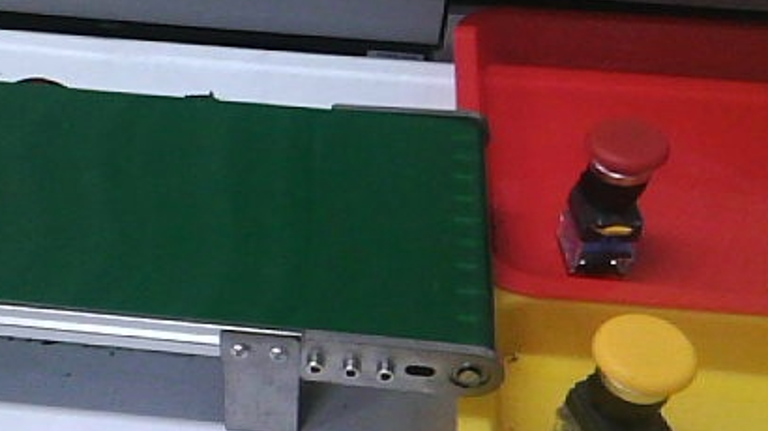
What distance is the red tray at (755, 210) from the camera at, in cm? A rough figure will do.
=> 51 cm
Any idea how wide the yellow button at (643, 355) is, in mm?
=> 35 mm
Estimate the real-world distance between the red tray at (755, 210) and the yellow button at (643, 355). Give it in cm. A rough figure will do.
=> 22 cm
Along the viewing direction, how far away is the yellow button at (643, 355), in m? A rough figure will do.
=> 0.35 m
